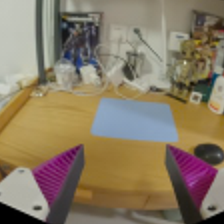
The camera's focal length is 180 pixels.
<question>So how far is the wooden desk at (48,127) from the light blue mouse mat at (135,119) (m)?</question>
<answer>about 0.283 m</answer>
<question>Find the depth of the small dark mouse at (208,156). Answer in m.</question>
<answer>about 0.410 m</answer>
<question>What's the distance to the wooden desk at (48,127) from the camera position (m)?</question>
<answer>about 0.536 m</answer>
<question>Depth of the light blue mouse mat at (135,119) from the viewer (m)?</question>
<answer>about 0.587 m</answer>
